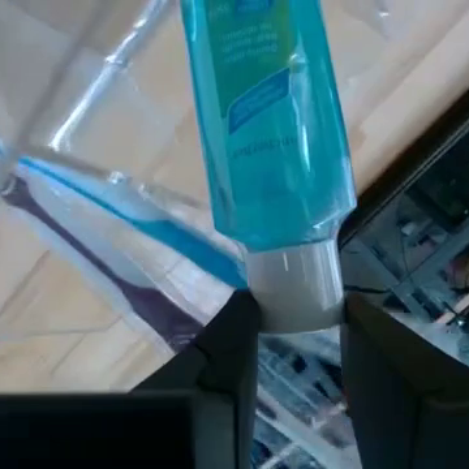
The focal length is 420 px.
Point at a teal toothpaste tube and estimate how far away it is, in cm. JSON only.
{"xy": [265, 124], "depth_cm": 8.9}
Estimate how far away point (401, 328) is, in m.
0.08
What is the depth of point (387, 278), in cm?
314.8
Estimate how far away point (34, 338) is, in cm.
26.1
